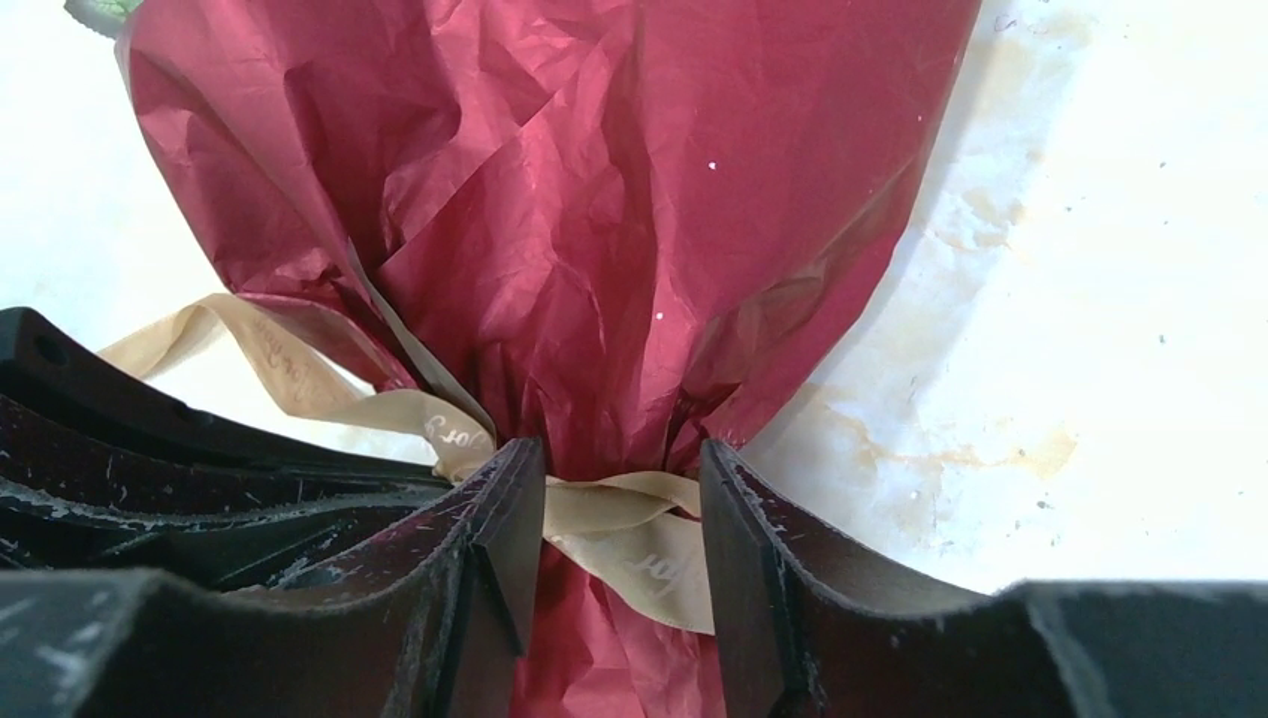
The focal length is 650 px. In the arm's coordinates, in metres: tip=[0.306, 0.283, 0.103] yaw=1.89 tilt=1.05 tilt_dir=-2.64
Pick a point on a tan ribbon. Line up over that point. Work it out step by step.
Tan ribbon: at (613, 530)
Spot straight below the gripper: (622, 452)
Gap right in the image ~ -0.004 m
Gap up in the image ~ -0.018 m
Image right, in the arm's axes = (cos(yaw), sin(yaw)) = (cos(1.89), sin(1.89)) = (-0.314, 0.949)
Image up, in the arm's axes = (-sin(yaw), cos(yaw)) = (-0.949, -0.314)
Move = gap right * image right + gap up * image up = -0.004 * (-0.314, 0.949) + (-0.018) * (-0.949, -0.314) = (0.018, 0.002) m
Target = tip + move = (0.306, 0.283) + (0.018, 0.002) = (0.324, 0.285) m
Distance to move = sqrt(0.018**2 + 0.002**2) = 0.018 m
Lined up before the move (within 0.02 m)? 0.018 < 0.02, so yes
